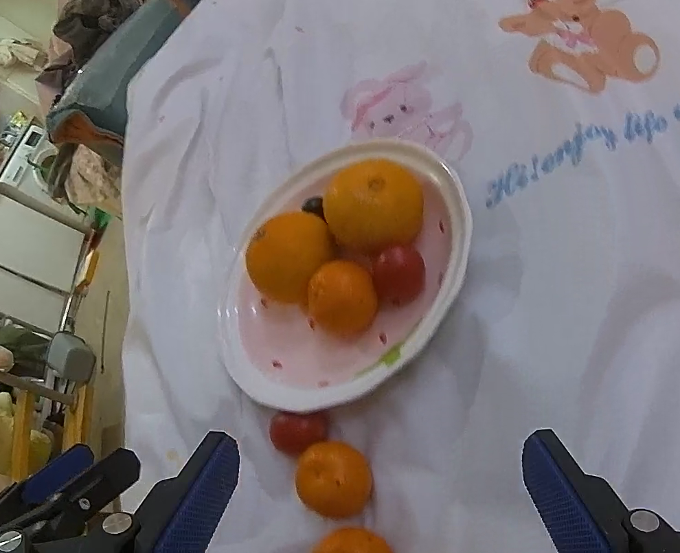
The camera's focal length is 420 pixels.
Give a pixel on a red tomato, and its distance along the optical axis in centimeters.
(398, 273), 23.8 centimeters

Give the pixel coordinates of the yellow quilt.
I don't see the yellow quilt anywhere in the frame.

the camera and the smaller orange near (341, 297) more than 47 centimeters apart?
no

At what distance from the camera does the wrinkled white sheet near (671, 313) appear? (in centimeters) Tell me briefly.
The wrinkled white sheet near (671, 313) has a depth from the camera of 15.4 centimeters.

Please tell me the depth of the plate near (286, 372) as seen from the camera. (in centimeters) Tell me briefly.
The range from the camera to the plate near (286, 372) is 27.1 centimeters.

